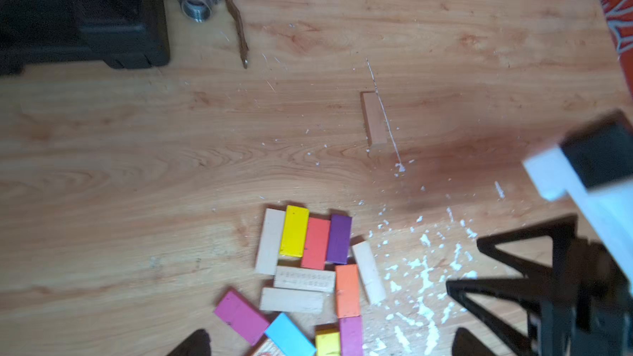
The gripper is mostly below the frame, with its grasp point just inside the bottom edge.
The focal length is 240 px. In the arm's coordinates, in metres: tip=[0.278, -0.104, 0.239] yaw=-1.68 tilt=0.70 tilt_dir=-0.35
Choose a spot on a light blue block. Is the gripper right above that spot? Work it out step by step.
Light blue block: at (285, 334)
Spot straight below the gripper: (297, 285)
Gap right in the picture ≈ -0.013 m
Gap up in the picture ≈ -0.053 m
Picture right, in the arm's axes = (cos(yaw), sin(yaw)) = (cos(-1.68), sin(-1.68)) = (-0.109, -0.994)
Picture up, in the arm's axes = (-sin(yaw), cos(yaw)) = (0.994, -0.109)
Move = gap right × picture right + gap up × picture up = -0.013 × (-0.109, -0.994) + (-0.053) × (0.994, -0.109) = (-0.051, 0.019) m
Goal = tip + move = (0.278, -0.104) + (-0.051, 0.019) = (0.227, -0.085) m
Distance to move = √((-0.051)² + 0.019²) = 0.054 m
Lined up (within 0.02 m)? 0.054 ≥ 0.02, so no
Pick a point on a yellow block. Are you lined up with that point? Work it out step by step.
Yellow block: at (292, 246)
Spot straight below the gripper: (297, 285)
Gap right in the picture ≈ -0.007 m
Gap up in the picture ≈ 0.047 m
Picture right, in the arm's axes = (cos(yaw), sin(yaw)) = (cos(-1.68), sin(-1.68)) = (-0.109, -0.994)
Picture up, in the arm's axes = (-sin(yaw), cos(yaw)) = (0.994, -0.109)
Move = gap right × picture right + gap up × picture up = -0.007 × (-0.109, -0.994) + 0.047 × (0.994, -0.109) = (0.047, 0.002) m
Goal = tip + move = (0.278, -0.104) + (0.047, 0.002) = (0.325, -0.102) m
Distance to move = √(0.047² + 0.002²) = 0.047 m
Lined up (within 0.02 m)? 0.047 ≥ 0.02, so no
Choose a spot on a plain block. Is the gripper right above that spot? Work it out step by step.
Plain block: at (235, 311)
Spot straight below the gripper: (297, 285)
Gap right in the picture ≈ -0.072 m
Gap up in the picture ≈ -0.025 m
Picture right, in the arm's axes = (cos(yaw), sin(yaw)) = (cos(-1.68), sin(-1.68)) = (-0.109, -0.994)
Picture up, in the arm's axes = (-sin(yaw), cos(yaw)) = (0.994, -0.109)
Move = gap right × picture right + gap up × picture up = -0.072 × (-0.109, -0.994) + (-0.025) × (0.994, -0.109) = (-0.017, 0.074) m
Goal = tip + move = (0.278, -0.104) + (-0.017, 0.074) = (0.261, -0.030) m
Distance to move = √((-0.017)² + 0.074²) = 0.076 m
Lined up (within 0.02 m)? 0.076 ≥ 0.02, so no
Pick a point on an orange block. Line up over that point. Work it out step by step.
Orange block: at (346, 271)
Spot straight below the gripper: (297, 285)
Gap right in the picture ≈ 0.064 m
Gap up in the picture ≈ 0.016 m
Picture right, in the arm's axes = (cos(yaw), sin(yaw)) = (cos(-1.68), sin(-1.68)) = (-0.109, -0.994)
Picture up, in the arm's axes = (-sin(yaw), cos(yaw)) = (0.994, -0.109)
Move = gap right × picture right + gap up × picture up = 0.064 × (-0.109, -0.994) + 0.016 × (0.994, -0.109) = (0.009, -0.065) m
Goal = tip + move = (0.278, -0.104) + (0.009, -0.065) = (0.287, -0.169) m
Distance to move = √(0.009² + (-0.065)²) = 0.066 m
Lined up before moving (within 0.02 m)? 0.066 ≥ 0.02, so no
